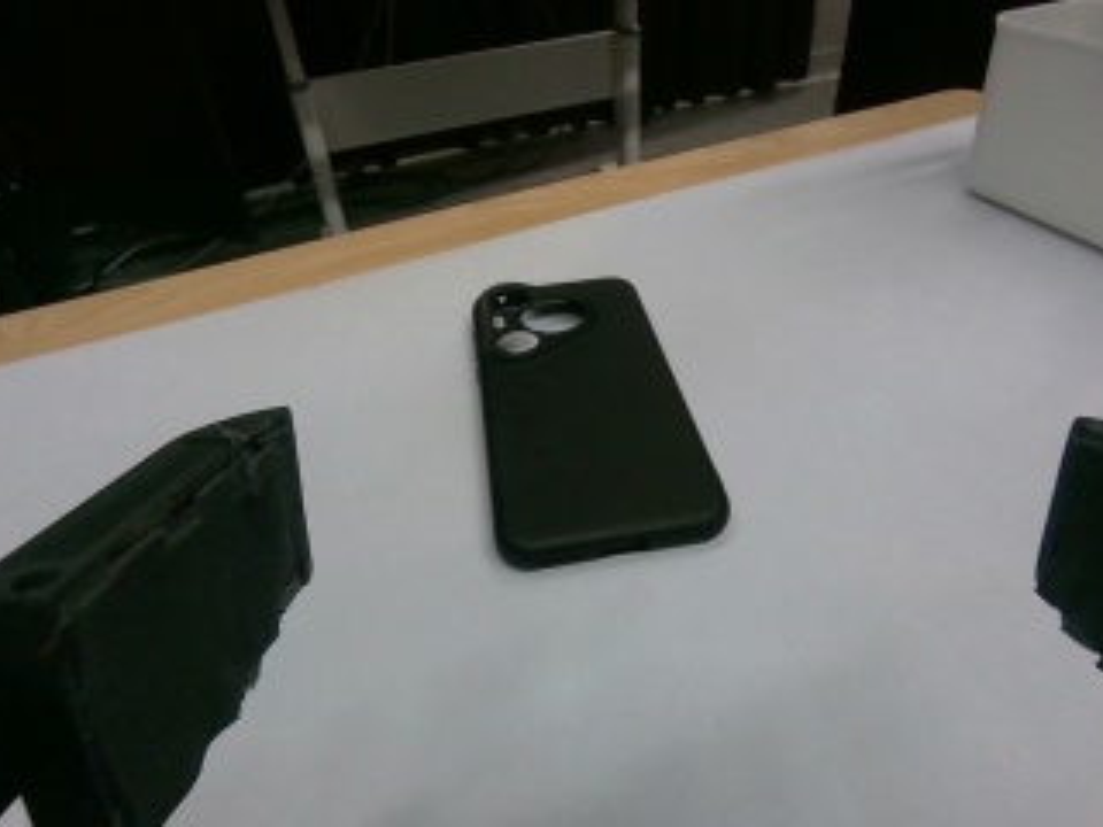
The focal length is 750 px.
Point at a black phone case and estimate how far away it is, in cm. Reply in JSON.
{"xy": [604, 480], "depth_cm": 25.4}
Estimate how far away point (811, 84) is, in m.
2.70
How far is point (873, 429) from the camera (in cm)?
28.6
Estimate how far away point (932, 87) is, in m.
1.38
